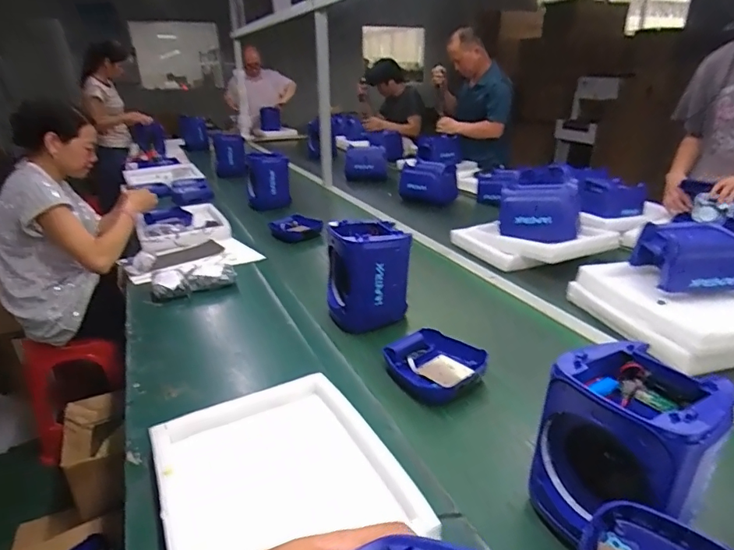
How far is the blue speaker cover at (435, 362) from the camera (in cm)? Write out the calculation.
Edge pixels: (384, 360), (488, 360)
Actual size ≈ 19.9 cm
Size in pixels = 488 − 384 = 104 px
Focal length ≈ 470 px
Distance from the camera = focal length × actual size / size in pixels = 470 × 19.9 / 104 = 89.9 cm
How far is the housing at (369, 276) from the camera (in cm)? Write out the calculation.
Edge pixels: (366, 220), (366, 332)
Actual size ≈ 25.6 cm
Size in pixels = 332 − 220 = 112 px
Distance from the camera = focal length × actual size / size in pixels = 470 × 25.6 / 112 = 107.4 cm
